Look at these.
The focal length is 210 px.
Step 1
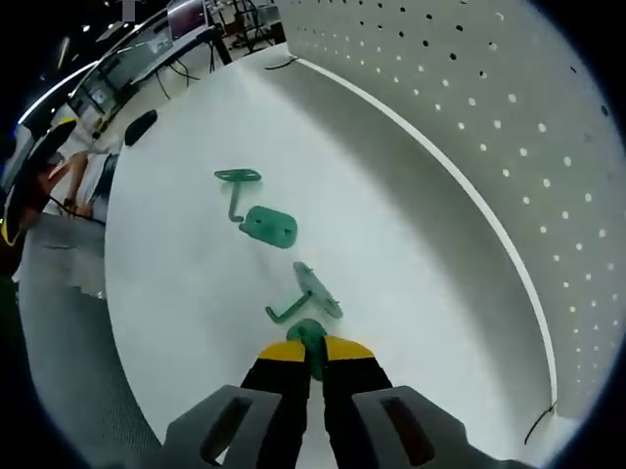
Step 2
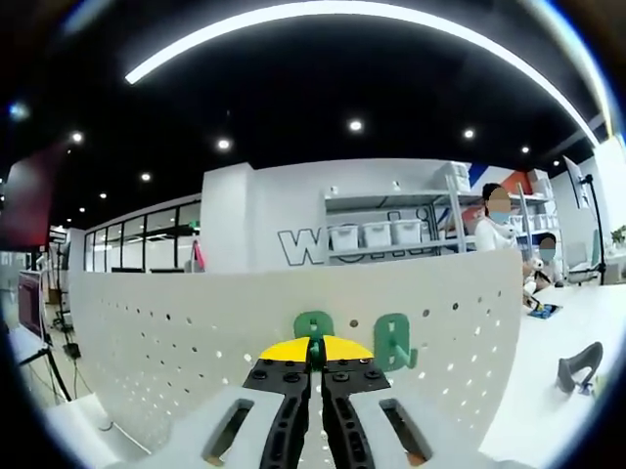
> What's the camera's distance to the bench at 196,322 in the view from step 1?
About 139 millimeters.
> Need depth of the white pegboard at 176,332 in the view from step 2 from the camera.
About 136 millimeters.
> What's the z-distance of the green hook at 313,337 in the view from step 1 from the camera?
About 118 millimeters.
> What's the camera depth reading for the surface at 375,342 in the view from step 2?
About 124 millimeters.
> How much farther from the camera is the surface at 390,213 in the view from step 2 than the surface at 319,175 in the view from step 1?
2417 millimeters.
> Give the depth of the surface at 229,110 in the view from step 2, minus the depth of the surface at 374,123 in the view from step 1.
1813 millimeters.
